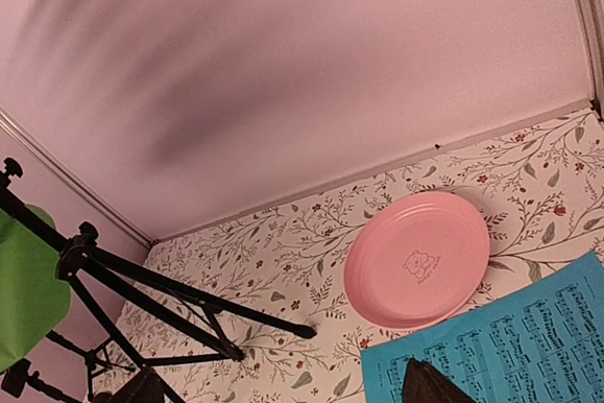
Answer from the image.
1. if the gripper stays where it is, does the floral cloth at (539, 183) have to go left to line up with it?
yes
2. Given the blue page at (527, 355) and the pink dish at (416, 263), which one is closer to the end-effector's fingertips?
the blue page
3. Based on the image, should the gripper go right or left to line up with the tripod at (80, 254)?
left
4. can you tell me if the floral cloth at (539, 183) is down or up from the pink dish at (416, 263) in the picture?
up
